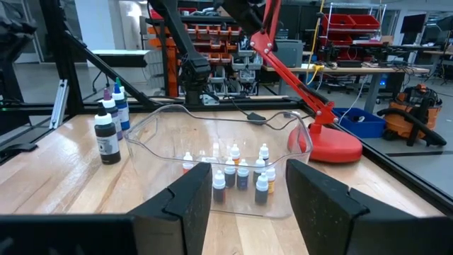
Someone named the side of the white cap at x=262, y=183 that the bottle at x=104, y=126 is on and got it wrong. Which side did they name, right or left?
Right.

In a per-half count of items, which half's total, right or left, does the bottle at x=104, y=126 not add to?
Right.

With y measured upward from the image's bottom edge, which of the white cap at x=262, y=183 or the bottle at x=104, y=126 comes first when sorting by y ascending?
The white cap.

